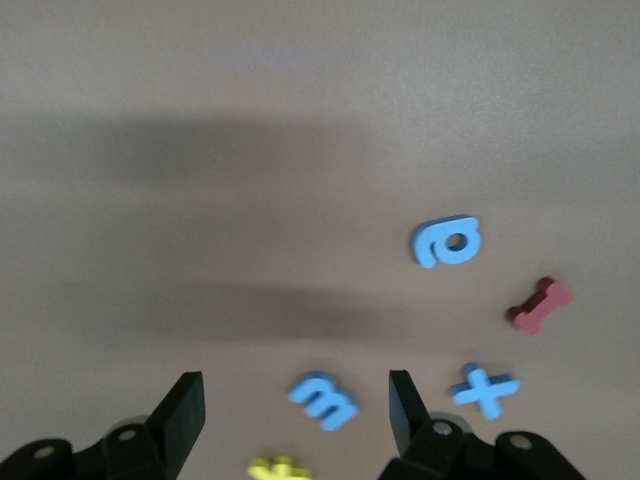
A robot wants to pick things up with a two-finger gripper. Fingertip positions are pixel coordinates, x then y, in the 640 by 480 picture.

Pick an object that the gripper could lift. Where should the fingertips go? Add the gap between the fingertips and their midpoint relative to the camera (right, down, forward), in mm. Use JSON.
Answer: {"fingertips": [[437, 200], [450, 279]], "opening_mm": 46, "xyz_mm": [66, 0, 208]}

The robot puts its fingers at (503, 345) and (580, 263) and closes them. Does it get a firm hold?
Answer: Yes

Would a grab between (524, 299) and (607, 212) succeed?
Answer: No

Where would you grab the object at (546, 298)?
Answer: [[495, 352], [587, 255]]

